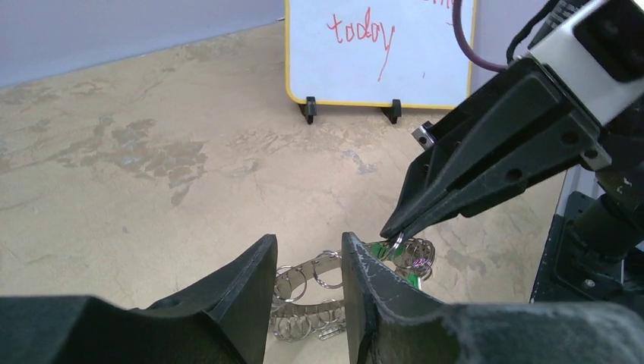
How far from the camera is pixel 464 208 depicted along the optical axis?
0.238 m

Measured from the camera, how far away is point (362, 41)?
52.0cm

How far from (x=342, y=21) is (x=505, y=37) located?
0.329 m

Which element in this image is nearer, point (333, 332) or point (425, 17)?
point (333, 332)

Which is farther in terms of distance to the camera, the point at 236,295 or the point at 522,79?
the point at 522,79

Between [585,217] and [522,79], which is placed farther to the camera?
[585,217]

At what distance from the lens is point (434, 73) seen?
57.5 centimetres

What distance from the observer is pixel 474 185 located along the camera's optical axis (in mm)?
188

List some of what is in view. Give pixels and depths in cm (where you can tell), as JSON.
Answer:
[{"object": "keyring", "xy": [305, 280]}, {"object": "green key", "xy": [383, 252]}, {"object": "table", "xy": [137, 227], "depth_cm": 33.4}]

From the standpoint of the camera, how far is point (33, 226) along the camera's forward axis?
0.315 metres

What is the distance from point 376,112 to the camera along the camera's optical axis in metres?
0.577

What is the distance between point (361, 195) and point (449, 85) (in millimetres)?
309

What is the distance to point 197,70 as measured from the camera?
1.885 feet

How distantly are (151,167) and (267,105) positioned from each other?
0.695 ft

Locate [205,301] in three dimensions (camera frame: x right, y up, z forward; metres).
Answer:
(-0.027, -0.026, 0.071)

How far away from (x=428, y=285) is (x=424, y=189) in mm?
188

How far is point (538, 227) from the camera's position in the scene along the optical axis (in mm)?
439

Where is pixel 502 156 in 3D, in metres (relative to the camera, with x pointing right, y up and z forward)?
(0.103, 0.017, 0.191)
